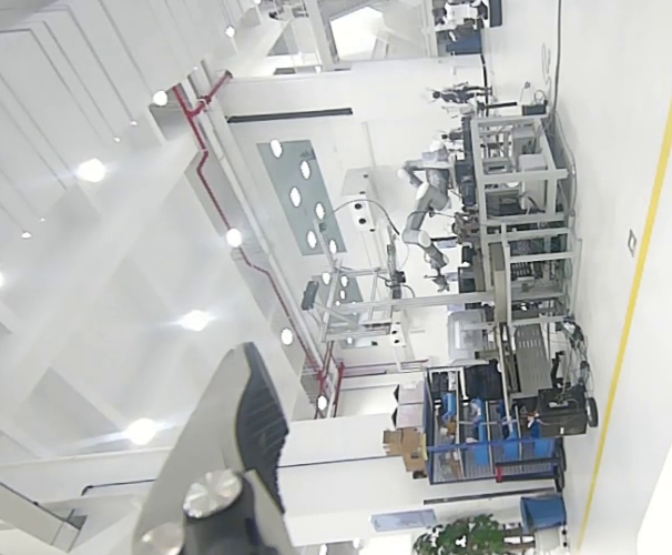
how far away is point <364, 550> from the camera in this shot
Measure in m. 6.500 meters
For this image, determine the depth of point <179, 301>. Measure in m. 6.225 meters
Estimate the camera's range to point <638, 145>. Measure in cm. 234.6 centimeters
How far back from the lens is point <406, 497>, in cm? 551.0 centimeters
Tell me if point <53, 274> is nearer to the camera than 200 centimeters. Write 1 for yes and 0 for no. 0
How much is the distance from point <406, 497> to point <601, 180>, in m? 4.154 meters
